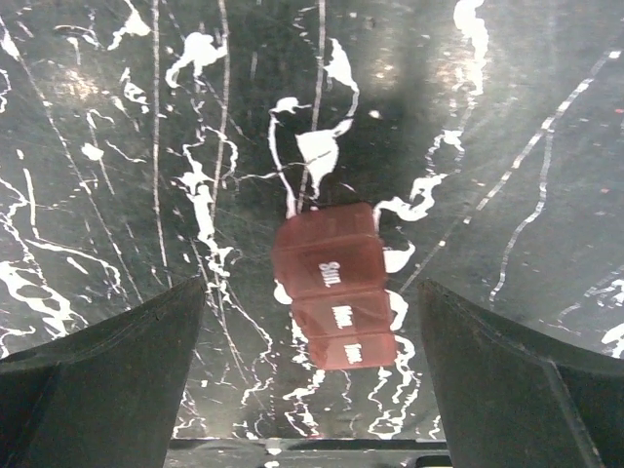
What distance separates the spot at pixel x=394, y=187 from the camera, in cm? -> around 14.3 cm
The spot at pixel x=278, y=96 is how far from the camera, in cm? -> around 12.1 cm
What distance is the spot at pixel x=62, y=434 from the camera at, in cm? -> around 6.7 cm
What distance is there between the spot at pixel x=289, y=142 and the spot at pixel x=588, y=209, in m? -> around 0.120 m
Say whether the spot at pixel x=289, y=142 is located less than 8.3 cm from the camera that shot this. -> no
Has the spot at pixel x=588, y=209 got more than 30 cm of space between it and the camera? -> no
